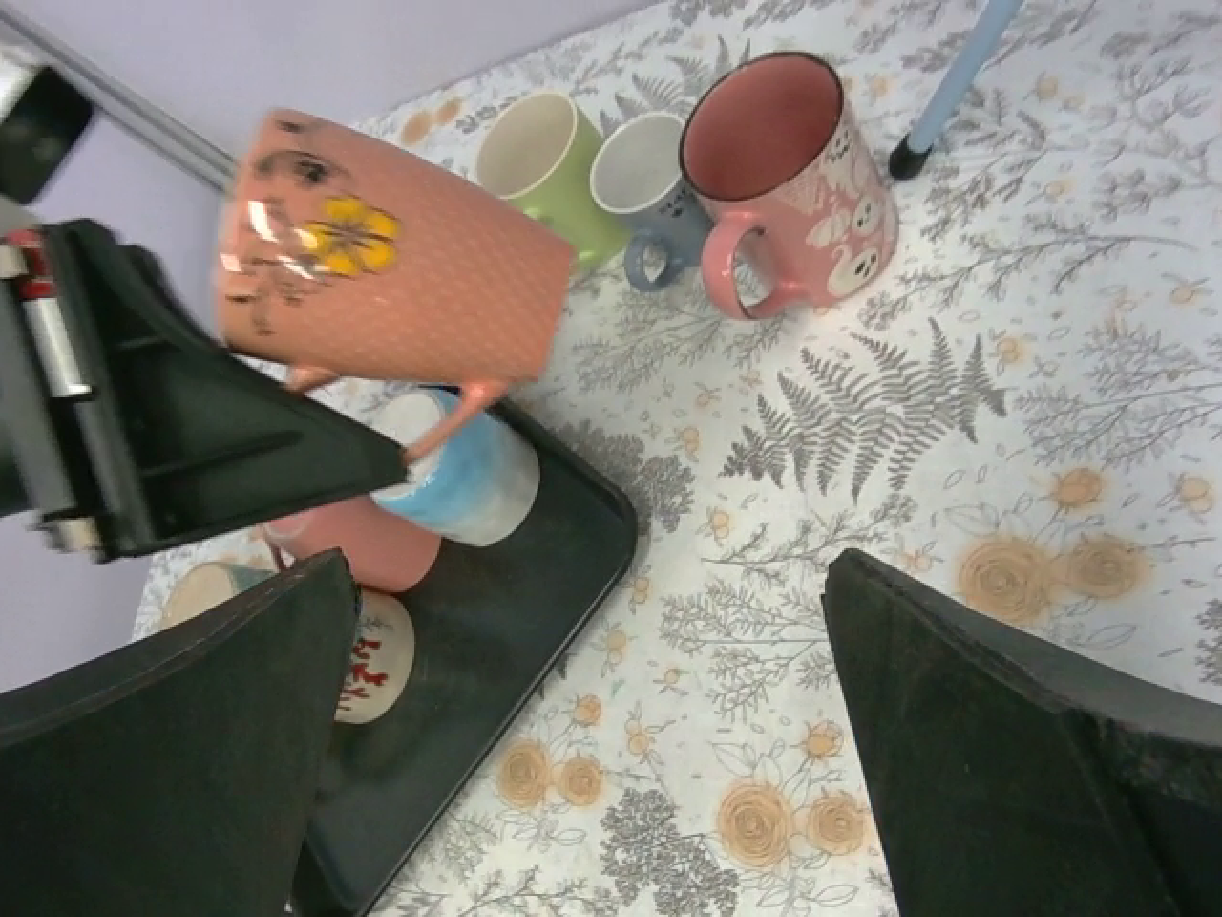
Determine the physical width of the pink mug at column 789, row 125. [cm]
9.4 centimetres.
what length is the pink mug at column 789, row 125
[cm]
13.4 centimetres.
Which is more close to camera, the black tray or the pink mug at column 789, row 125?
The pink mug.
